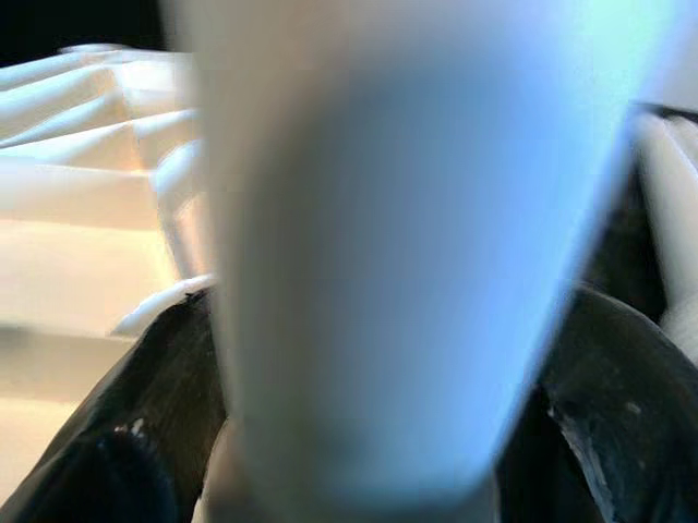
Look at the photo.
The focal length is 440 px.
Depth to the point at x=600, y=464, please.
a: 12.6 cm
b: 6.5 cm
c: 3.3 cm
d: 1.7 cm
b
How far does the camera sit from the point at x=169, y=364?
a: 1.5 cm
b: 13.2 cm
c: 3.2 cm
d: 6.4 cm
d
Does the point at x=115, y=391 fall at a range of less than 12 cm from the camera?
a: No
b: Yes
b
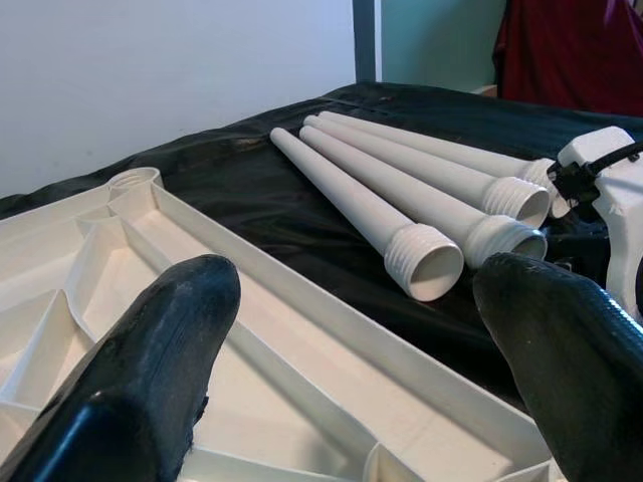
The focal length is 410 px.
Depth to the point at x=348, y=297, please.
a: 14.1 cm
b: 6.9 cm
c: 28.6 cm
d: 58.1 cm
c
How far does the camera sit from the point at x=175, y=286?
a: 4.3 cm
b: 2.5 cm
c: 7.4 cm
c
Does the point at x=427, y=429 fall at a range of less than 30 cm from the camera?
a: No
b: Yes
b
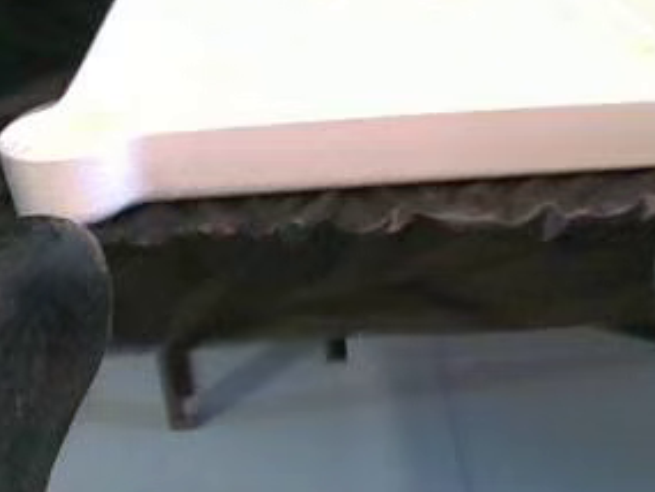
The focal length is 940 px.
Depth to the point at x=394, y=212, please.
a: 40.9 cm
b: 19.7 cm
a
How far does the camera sit from the point at x=309, y=304?
a: 90.2 cm
b: 43.0 cm
c: 189.1 cm
d: 396.6 cm
b
Does the point at x=233, y=28 fall at a range of less than 70 cm from the camera?
a: No
b: Yes
b
